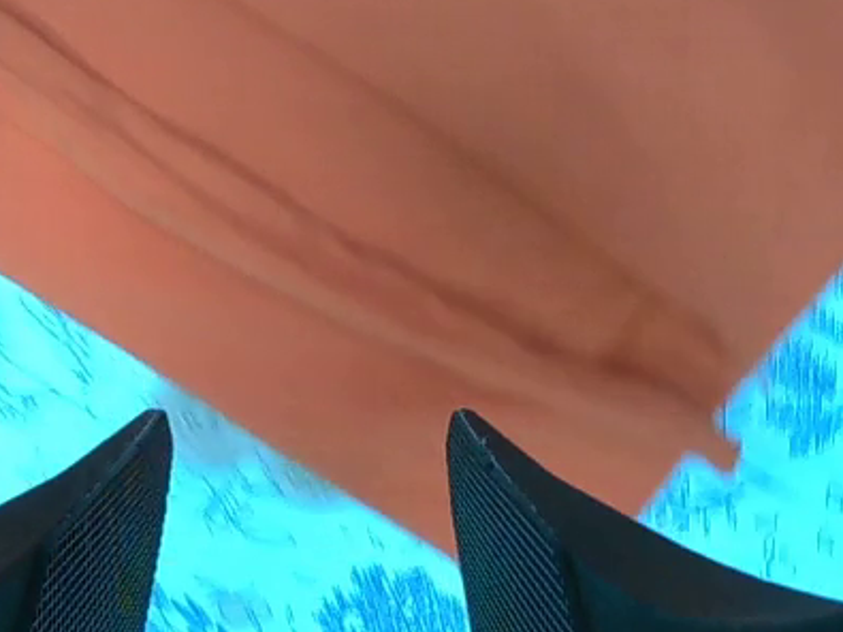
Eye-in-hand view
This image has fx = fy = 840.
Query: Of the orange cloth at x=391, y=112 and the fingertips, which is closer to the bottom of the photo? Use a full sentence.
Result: The fingertips are nearer the bottom of the photo than the orange cloth at x=391, y=112.
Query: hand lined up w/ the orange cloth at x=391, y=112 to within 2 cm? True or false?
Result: false
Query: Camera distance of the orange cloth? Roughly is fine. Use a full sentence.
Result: The distance between the lens and the orange cloth is 25 cm.
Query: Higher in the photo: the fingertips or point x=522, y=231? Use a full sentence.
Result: In the photo, point x=522, y=231 appears higher than the fingertips.
